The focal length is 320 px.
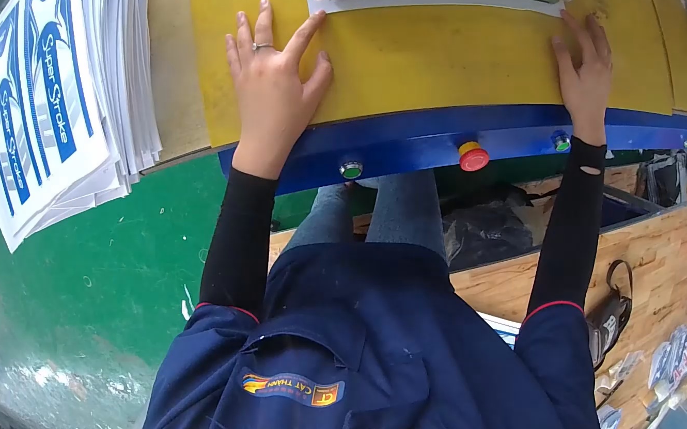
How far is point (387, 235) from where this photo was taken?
62.0 centimetres

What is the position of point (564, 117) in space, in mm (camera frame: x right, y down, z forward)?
(280, -132, 321)

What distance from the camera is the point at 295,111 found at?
0.287m

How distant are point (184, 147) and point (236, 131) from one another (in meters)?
0.068

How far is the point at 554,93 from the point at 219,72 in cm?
38.6

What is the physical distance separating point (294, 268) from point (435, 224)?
0.301 metres

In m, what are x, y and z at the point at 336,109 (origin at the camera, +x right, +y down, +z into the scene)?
(-0.007, -0.110, 0.320)

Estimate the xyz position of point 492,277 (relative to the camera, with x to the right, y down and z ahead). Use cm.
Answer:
(34.9, 14.3, 67.4)

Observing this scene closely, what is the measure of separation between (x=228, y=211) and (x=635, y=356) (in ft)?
4.991

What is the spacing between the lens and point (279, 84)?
27.1 centimetres

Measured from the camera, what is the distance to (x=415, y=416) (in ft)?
0.606

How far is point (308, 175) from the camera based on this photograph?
41.5cm

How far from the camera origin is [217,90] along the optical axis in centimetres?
30.9

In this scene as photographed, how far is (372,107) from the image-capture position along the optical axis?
31.9cm

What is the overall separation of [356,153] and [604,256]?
0.773 m

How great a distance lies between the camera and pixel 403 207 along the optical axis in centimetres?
64.1

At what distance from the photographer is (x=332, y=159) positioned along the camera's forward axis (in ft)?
1.291
